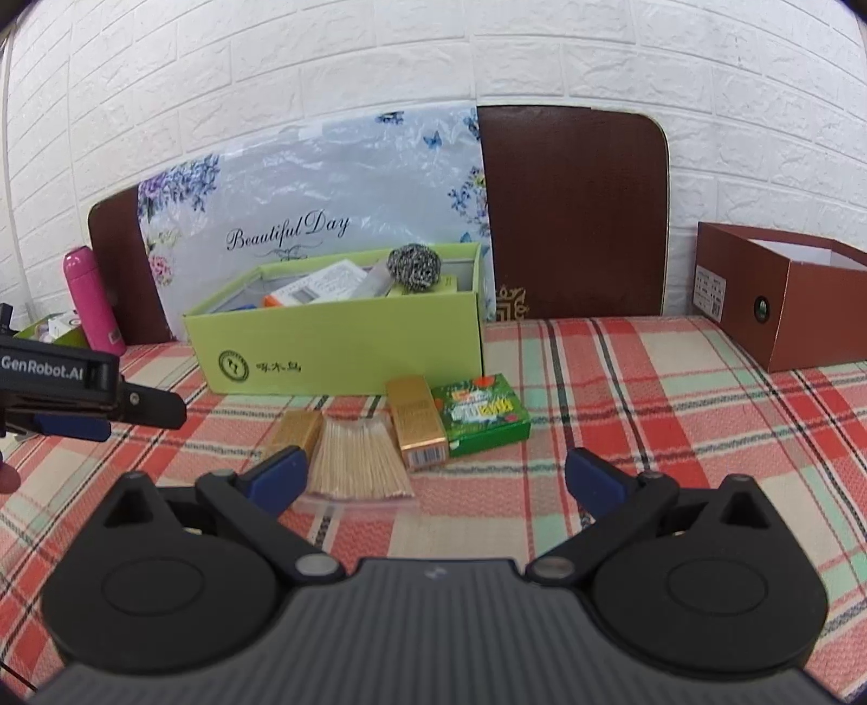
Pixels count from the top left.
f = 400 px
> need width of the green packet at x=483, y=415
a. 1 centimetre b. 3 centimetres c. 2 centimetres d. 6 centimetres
d
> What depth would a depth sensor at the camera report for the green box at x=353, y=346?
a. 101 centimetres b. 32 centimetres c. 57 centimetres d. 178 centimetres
b
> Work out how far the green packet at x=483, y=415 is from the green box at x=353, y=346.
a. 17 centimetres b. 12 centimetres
b
